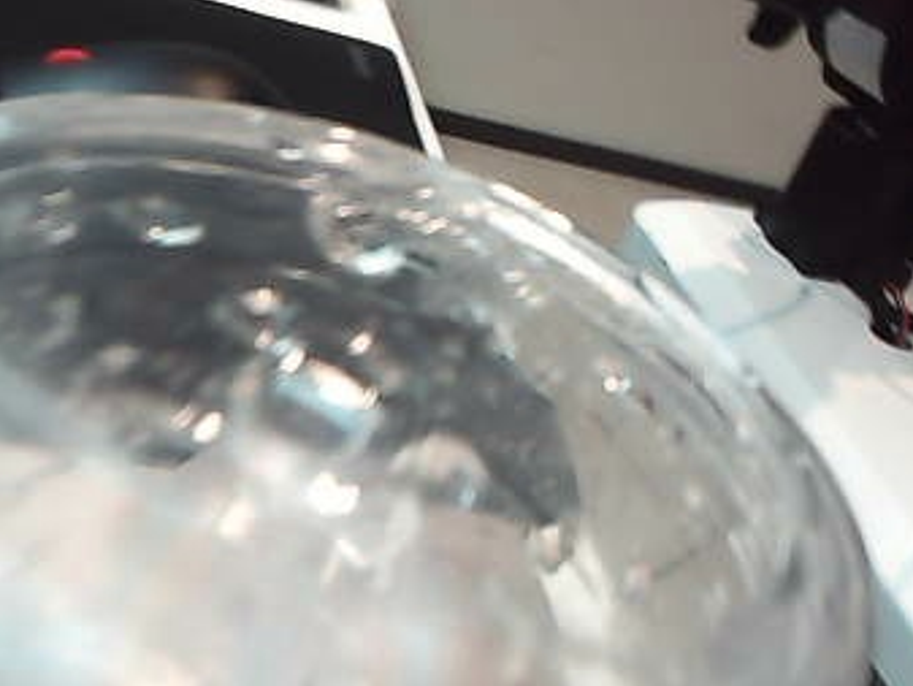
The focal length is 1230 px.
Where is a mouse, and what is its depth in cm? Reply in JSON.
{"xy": [96, 66], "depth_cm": 42.9}
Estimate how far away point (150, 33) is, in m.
0.52
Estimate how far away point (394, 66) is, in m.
0.58
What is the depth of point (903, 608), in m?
0.37
